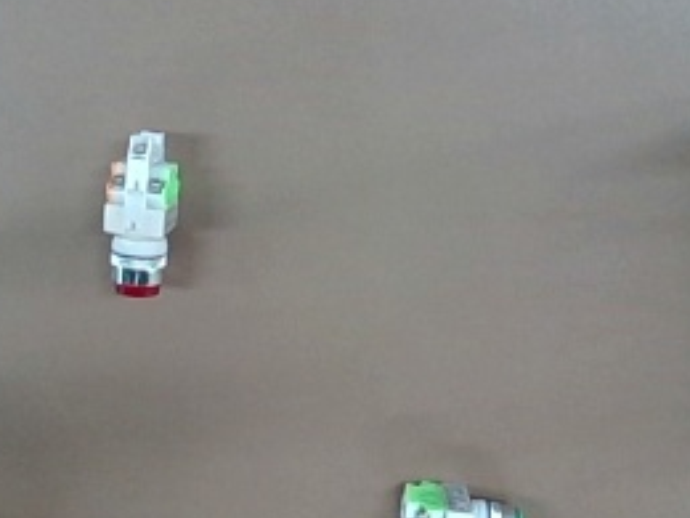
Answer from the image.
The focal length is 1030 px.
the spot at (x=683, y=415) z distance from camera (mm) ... 562
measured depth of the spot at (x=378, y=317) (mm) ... 554
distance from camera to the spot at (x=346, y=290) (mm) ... 551
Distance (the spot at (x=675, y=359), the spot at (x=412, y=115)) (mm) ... 194
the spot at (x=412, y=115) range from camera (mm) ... 531
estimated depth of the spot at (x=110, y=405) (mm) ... 568
